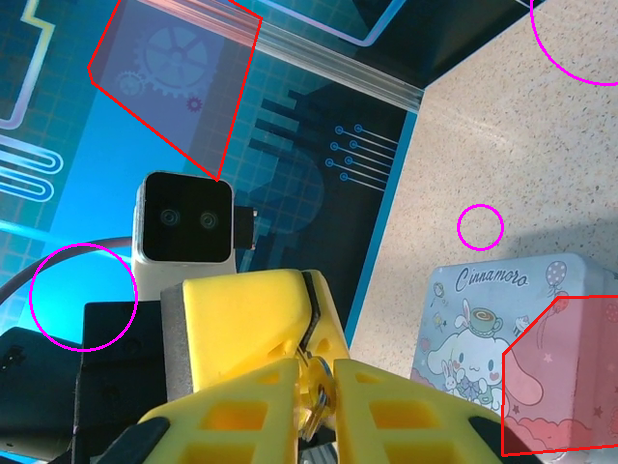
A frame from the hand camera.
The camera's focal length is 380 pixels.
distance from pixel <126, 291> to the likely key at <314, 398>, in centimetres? Approximately 72.8 cm
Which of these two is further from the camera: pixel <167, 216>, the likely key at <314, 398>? Pixel <167, 216>
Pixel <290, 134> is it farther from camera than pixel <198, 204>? Yes
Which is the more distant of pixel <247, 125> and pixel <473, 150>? Pixel <247, 125>
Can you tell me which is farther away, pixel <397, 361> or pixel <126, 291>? Pixel <126, 291>
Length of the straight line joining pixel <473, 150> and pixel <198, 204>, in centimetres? Approximately 45.9 cm
